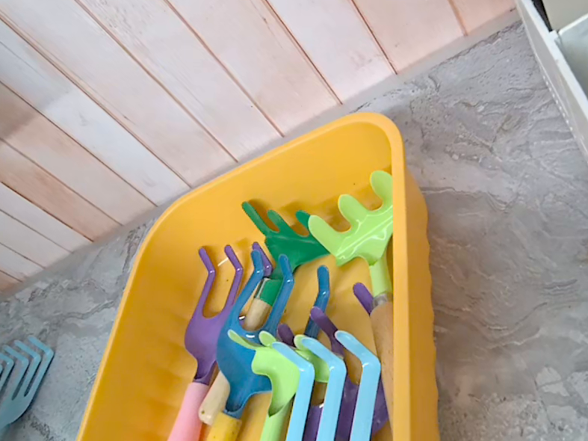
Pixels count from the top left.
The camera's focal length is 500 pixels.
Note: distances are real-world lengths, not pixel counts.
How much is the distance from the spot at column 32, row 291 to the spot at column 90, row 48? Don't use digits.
three hundred ninety-one millimetres
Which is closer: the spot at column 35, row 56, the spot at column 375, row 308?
the spot at column 375, row 308
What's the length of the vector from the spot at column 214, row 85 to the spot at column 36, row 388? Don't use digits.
three hundred seventy-five millimetres
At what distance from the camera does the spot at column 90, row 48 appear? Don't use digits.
five hundred sixteen millimetres
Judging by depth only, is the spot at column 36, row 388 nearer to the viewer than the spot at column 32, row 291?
yes
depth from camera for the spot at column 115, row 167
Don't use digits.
six hundred twenty-seven millimetres
